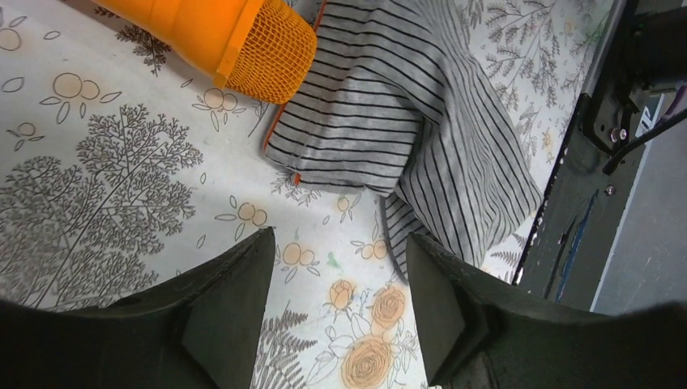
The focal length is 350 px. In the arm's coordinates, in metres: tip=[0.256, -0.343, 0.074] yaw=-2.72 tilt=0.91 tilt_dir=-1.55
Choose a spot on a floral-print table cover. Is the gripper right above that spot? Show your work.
Floral-print table cover: at (142, 184)
Where the gripper would land: (295, 224)
Gap right in the image ≈ -0.077 m
Gap up in the image ≈ 0.024 m
Image right, in the arm's axes = (cos(yaw), sin(yaw)) = (cos(-2.72), sin(-2.72)) = (-0.912, -0.409)
Image up, in the arm's axes = (-sin(yaw), cos(yaw)) = (0.409, -0.912)
Move = gap right × image right + gap up × image up = -0.077 × (-0.912, -0.409) + 0.024 × (0.409, -0.912) = (0.080, 0.010) m
New position = tip + move = (0.256, -0.343) + (0.080, 0.010) = (0.336, -0.333) m
Length of the move = √(0.080² + 0.010²) = 0.081 m
Lined up (within 0.02 m)? 0.081 ≥ 0.02, so no
